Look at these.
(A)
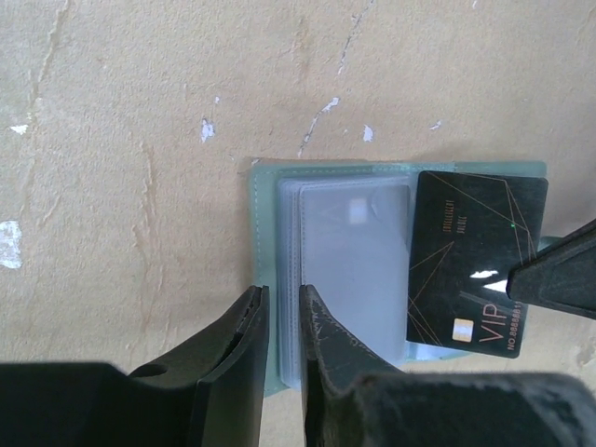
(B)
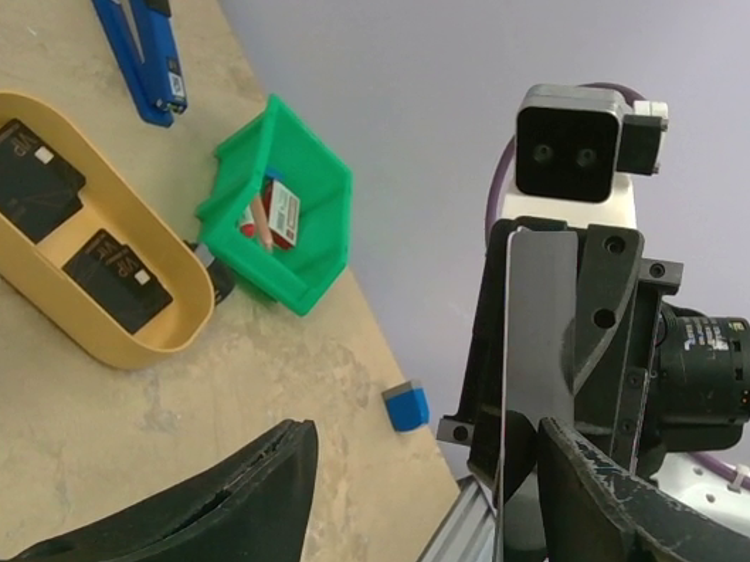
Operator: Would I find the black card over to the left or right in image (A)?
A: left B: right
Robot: B: right
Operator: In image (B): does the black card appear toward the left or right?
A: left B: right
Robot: A: left
